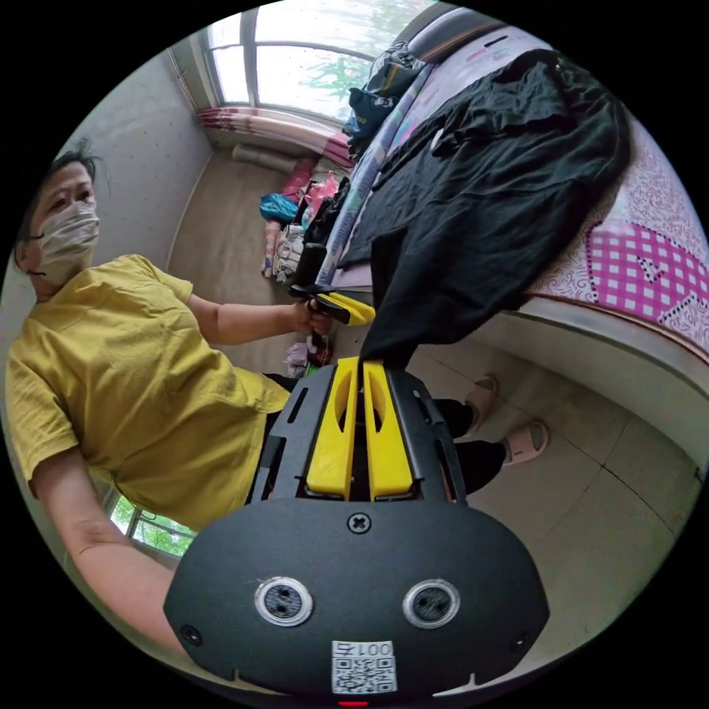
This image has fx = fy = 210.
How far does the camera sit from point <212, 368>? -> That's 295 millimeters.
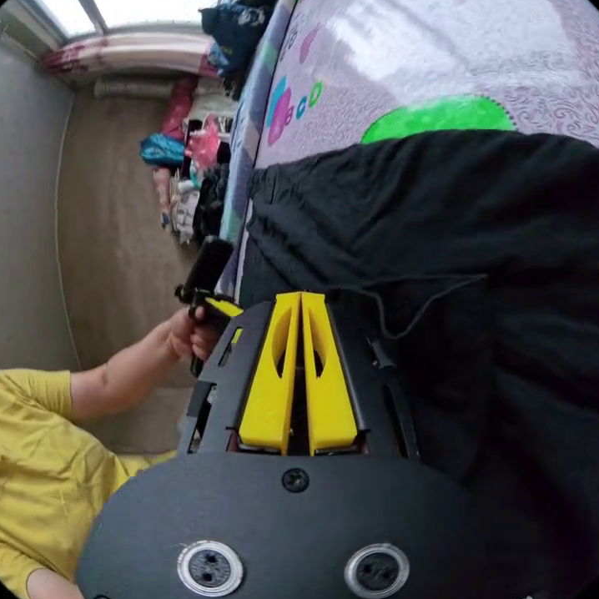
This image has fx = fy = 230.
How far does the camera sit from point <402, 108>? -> That's 135 millimeters.
